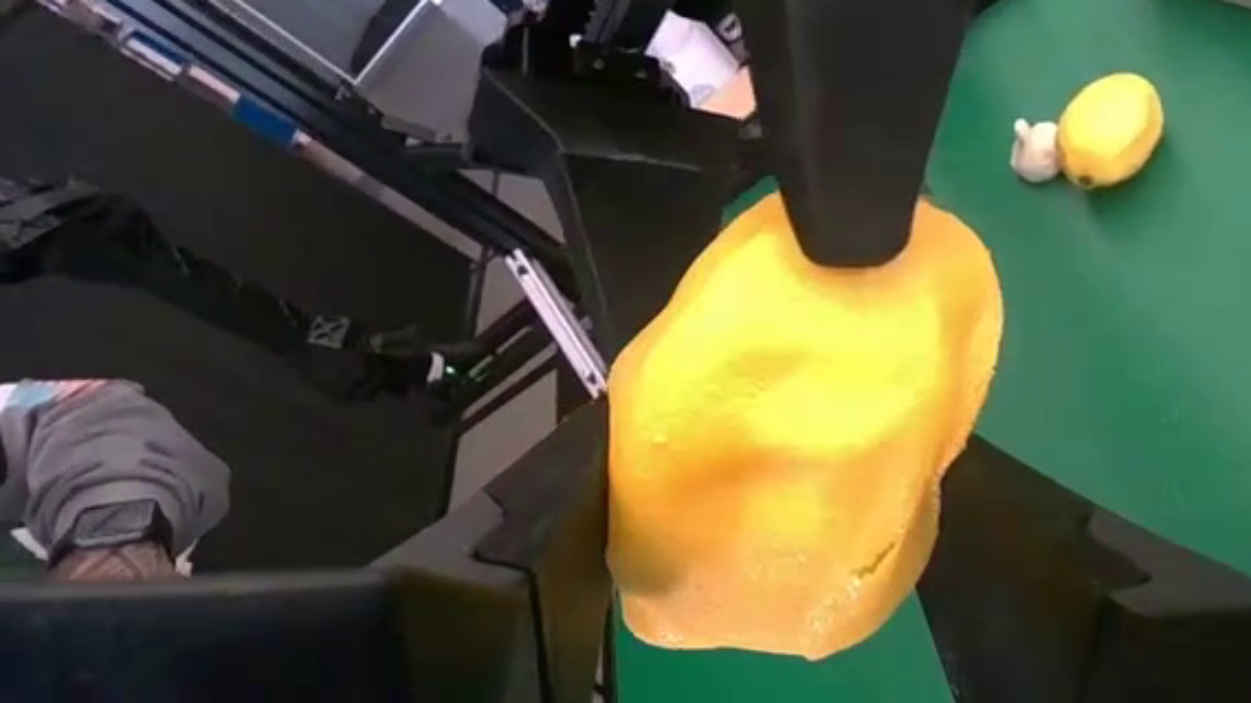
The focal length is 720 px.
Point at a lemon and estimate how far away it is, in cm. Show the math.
Position in the image: (1111, 119)
Opposite edges: (1101, 78), (1120, 180)
Size in pixels = sqrt((1120 - 1101)**2 + (180 - 78)**2) = 104 px
True size ~ 5.6 cm
Depth = focal length * true size / size in pixels = 720 * 5.6 / 104 = 38.8 cm
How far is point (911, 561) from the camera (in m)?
0.09
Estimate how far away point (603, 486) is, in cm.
7.7
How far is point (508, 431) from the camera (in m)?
2.43
